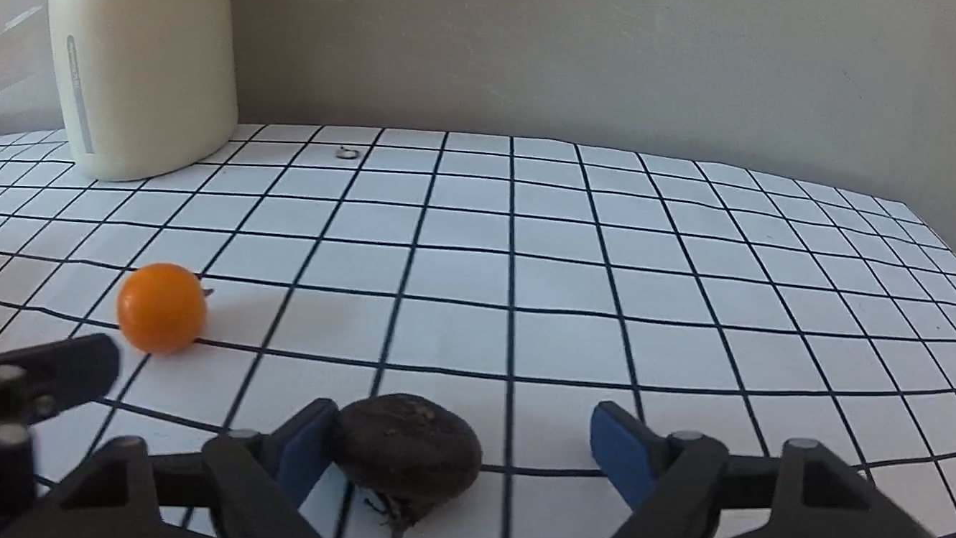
For the dark wrinkled fruit, the width is 30 mm.
